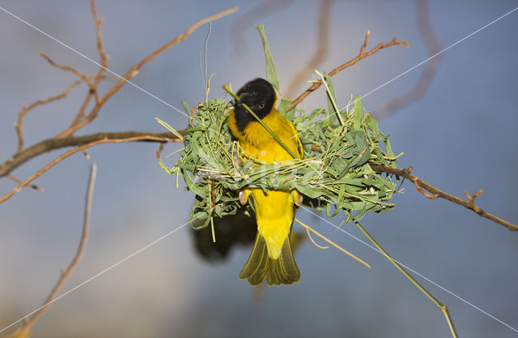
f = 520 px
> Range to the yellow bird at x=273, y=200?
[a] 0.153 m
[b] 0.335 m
b
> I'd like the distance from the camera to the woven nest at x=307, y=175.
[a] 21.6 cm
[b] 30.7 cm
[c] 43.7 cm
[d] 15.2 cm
b
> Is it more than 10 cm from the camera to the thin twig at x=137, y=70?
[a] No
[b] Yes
b
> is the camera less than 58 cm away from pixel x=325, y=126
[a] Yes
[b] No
a
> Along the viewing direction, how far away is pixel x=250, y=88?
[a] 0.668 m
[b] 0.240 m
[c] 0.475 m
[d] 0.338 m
d
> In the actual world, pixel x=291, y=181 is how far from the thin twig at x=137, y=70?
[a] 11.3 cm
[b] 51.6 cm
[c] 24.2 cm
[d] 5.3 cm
a
